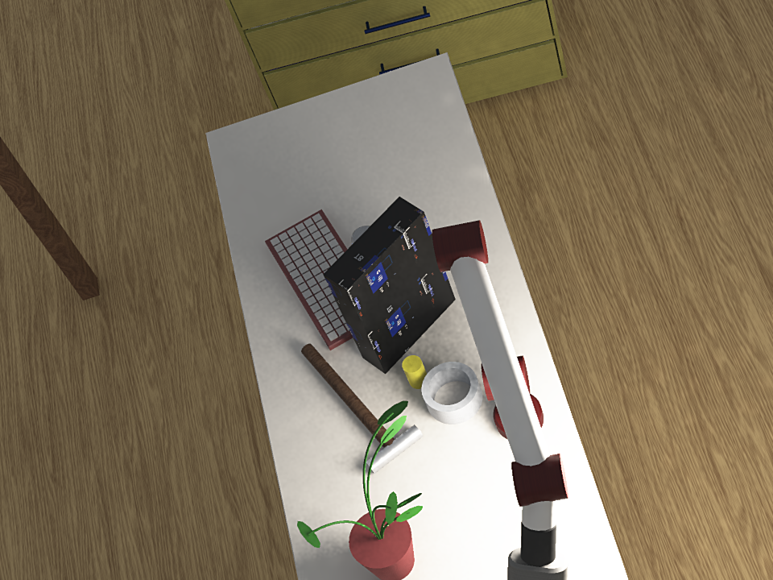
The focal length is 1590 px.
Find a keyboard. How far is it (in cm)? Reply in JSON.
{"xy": [306, 269], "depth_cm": 308.6}
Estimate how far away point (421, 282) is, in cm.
286.6
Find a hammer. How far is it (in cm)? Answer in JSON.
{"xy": [362, 412], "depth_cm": 287.0}
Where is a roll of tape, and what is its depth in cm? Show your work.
Location: (445, 377)
Edges: (440, 364), (463, 421)
Size in pixels = √((463 − 440)² + (421 − 364)²) = 61 px
True size ≈ 11.3 cm
Distance from the camera = focal length × true size / size in pixels = 1590 × 11.3 / 61 = 294.5 cm
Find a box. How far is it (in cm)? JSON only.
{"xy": [390, 284], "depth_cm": 279.5}
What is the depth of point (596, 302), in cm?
385.3
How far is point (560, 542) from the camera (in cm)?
267.3
